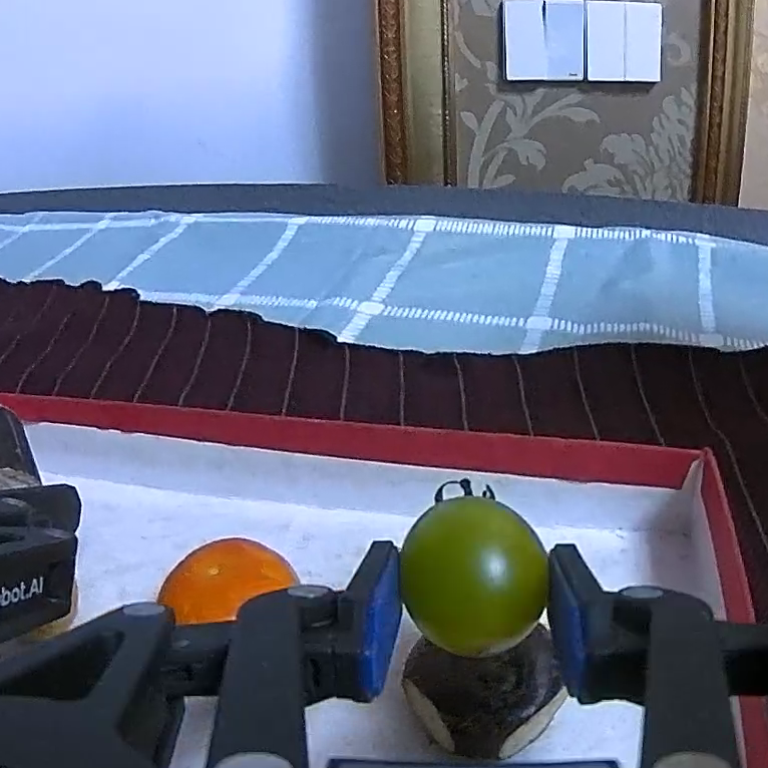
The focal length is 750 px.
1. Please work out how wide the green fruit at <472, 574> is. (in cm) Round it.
3 centimetres.
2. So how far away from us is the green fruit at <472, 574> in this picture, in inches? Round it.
5 inches.
